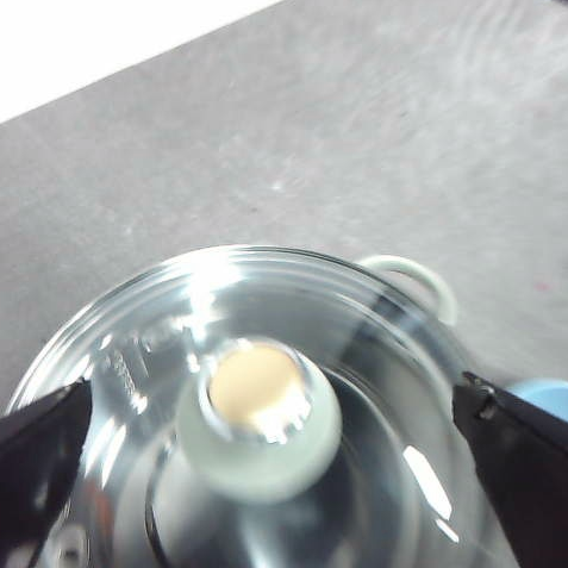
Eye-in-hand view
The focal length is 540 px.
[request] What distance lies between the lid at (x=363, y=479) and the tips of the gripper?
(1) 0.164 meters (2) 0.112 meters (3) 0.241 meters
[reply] (3) 0.241 meters
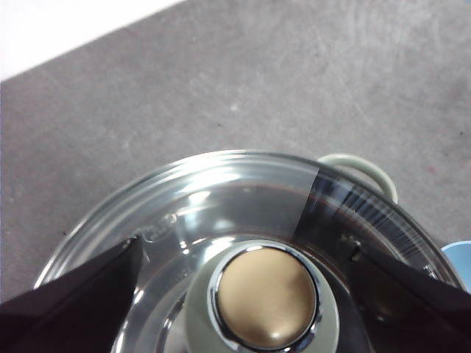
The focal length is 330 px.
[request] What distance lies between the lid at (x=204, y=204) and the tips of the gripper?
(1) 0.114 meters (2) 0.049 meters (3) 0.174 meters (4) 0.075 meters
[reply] (1) 0.114 meters
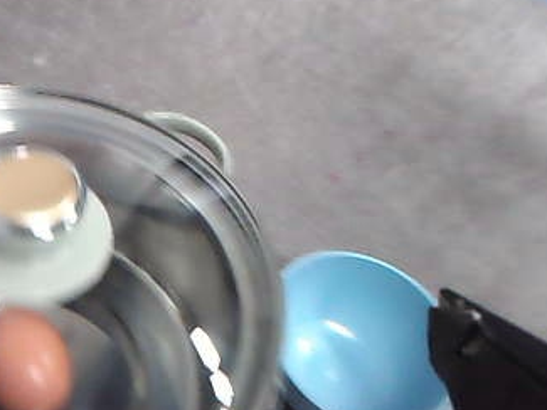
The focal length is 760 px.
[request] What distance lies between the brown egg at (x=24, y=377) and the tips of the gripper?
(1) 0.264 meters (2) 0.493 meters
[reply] (1) 0.264 meters
